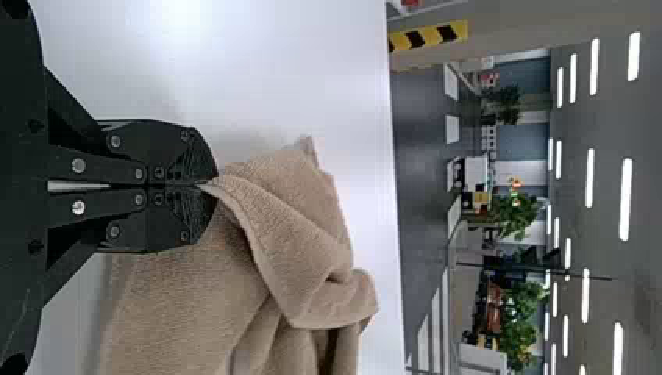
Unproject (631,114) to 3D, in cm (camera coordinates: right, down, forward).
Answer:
(457.6, -108.6, 510.0)

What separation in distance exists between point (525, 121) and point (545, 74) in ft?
5.87

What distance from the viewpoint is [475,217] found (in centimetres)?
842.6

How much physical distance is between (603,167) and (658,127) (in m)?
2.41

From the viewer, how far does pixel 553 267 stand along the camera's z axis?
581.3 cm

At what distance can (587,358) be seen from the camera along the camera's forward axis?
22.400ft

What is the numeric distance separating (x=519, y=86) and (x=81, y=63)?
1514.5cm

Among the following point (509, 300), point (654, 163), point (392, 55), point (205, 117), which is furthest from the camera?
point (509, 300)

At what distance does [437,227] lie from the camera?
560.0 centimetres

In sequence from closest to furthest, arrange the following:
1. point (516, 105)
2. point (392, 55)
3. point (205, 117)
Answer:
point (205, 117) → point (392, 55) → point (516, 105)

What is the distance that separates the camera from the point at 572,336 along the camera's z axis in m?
7.26

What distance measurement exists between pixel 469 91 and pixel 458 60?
799.5cm

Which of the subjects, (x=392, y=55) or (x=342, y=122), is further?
(x=392, y=55)

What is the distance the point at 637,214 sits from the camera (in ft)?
15.58

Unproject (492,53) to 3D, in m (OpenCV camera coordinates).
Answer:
(1.182, -0.968, 2.458)

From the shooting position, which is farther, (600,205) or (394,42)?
(600,205)

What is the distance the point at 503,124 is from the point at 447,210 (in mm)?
8792

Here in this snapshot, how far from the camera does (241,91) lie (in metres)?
0.27

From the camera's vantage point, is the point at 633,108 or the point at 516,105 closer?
the point at 633,108

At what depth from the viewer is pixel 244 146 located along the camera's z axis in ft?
0.90

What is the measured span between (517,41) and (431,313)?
4.04 metres

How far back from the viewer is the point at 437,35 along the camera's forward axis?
2021 millimetres

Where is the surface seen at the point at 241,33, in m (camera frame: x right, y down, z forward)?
(-0.072, -0.123, 0.270)
